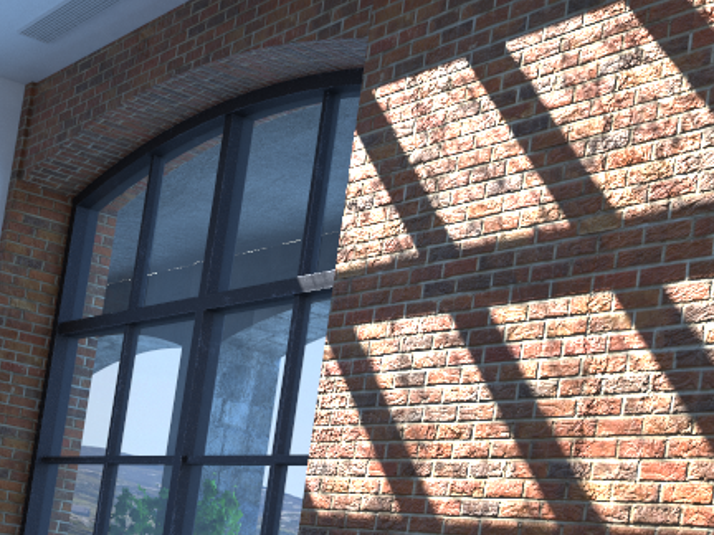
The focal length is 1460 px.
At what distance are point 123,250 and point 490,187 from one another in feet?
12.7

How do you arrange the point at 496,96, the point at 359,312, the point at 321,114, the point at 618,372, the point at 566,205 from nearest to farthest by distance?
the point at 618,372
the point at 566,205
the point at 496,96
the point at 359,312
the point at 321,114

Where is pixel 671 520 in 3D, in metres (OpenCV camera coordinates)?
(0.89, 0.72, 4.22)

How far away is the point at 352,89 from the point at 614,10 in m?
2.19

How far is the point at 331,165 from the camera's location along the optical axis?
7.04m

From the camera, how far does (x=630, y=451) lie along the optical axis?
14.5ft

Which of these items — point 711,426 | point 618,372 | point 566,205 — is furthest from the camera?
point 566,205

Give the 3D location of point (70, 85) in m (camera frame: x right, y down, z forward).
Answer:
(-1.69, -1.07, 8.71)

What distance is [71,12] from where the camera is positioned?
797 cm

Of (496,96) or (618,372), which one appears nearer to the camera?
(618,372)

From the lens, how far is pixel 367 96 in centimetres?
604

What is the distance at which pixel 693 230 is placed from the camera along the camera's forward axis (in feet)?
14.6

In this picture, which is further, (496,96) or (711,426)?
(496,96)

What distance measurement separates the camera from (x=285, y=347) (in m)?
6.99

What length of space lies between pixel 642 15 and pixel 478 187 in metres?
0.82

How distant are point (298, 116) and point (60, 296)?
2.44m

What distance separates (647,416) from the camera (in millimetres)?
4404

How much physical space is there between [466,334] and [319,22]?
197 centimetres

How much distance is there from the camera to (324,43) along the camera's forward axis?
6569 millimetres

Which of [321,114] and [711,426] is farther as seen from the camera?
[321,114]

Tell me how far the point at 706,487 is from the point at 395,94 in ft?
7.56

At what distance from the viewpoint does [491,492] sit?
15.9 feet

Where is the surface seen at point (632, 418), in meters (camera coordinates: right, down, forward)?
(0.82, 0.45, 4.45)
